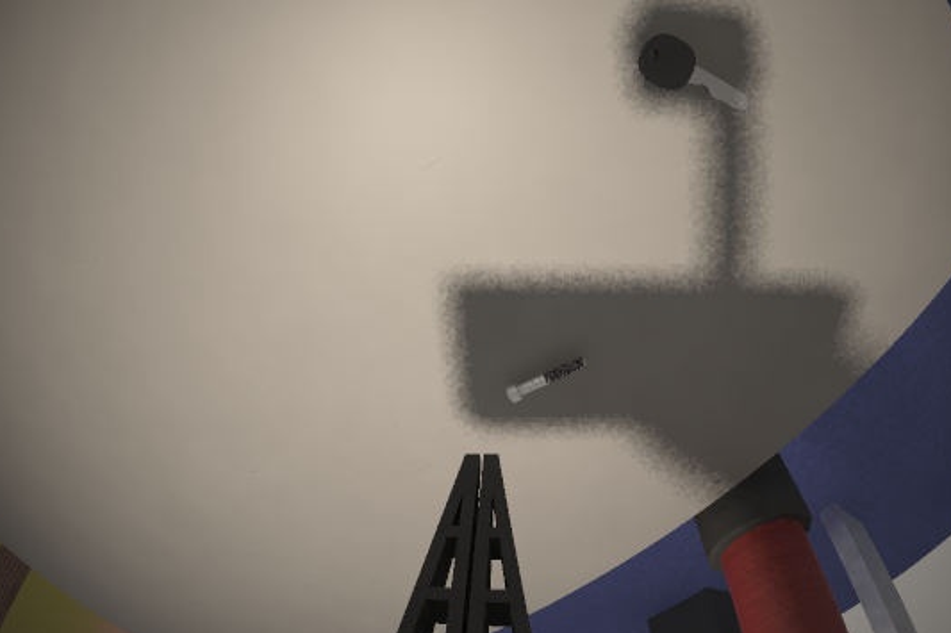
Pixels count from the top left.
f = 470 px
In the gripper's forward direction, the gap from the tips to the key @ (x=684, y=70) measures 105 mm.
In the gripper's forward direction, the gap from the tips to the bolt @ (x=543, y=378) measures 99 mm.
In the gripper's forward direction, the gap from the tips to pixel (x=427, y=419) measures 104 mm.
